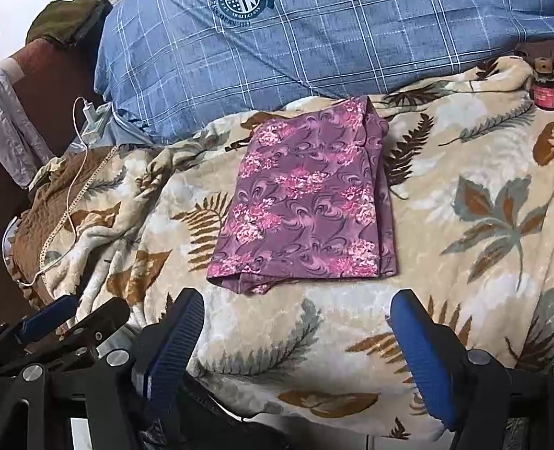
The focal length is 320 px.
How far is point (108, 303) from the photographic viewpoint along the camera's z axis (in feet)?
0.57

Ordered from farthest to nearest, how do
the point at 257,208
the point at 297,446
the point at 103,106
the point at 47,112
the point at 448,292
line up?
1. the point at 103,106
2. the point at 47,112
3. the point at 297,446
4. the point at 257,208
5. the point at 448,292

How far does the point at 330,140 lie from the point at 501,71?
357 mm

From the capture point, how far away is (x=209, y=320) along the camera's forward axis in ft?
1.30

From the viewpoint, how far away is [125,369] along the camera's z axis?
75 mm

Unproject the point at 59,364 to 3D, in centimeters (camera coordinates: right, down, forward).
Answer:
(-10.5, 6.8, 11.8)

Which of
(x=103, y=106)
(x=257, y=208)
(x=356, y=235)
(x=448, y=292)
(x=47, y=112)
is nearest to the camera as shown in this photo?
(x=448, y=292)

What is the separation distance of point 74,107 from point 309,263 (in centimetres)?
80.3

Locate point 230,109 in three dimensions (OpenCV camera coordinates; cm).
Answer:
(-10.8, -25.9, 68.9)

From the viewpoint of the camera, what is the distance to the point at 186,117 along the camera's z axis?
0.73m

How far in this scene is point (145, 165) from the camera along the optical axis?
2.216ft

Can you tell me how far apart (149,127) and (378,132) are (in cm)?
61.4

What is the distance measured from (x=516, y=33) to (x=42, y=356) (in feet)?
2.42

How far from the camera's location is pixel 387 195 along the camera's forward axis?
37.8 centimetres

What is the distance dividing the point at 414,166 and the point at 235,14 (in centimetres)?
49.8

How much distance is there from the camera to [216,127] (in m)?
0.69

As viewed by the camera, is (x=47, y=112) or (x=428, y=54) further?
(x=47, y=112)

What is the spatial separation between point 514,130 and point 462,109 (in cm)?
11.4

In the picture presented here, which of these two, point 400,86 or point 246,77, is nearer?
point 400,86

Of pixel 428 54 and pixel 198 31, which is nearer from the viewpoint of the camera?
pixel 428 54

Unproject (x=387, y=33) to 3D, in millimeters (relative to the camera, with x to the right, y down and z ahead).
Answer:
(206, -361, 503)

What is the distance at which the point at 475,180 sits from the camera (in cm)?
33.6

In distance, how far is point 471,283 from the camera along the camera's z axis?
0.28 meters
